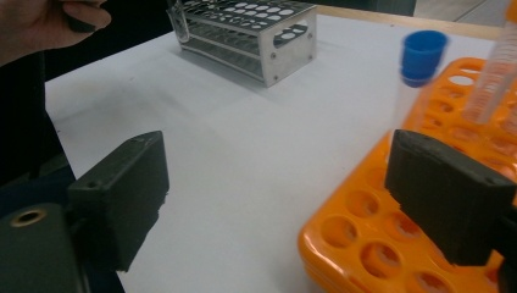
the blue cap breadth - 1.4 centimeters.
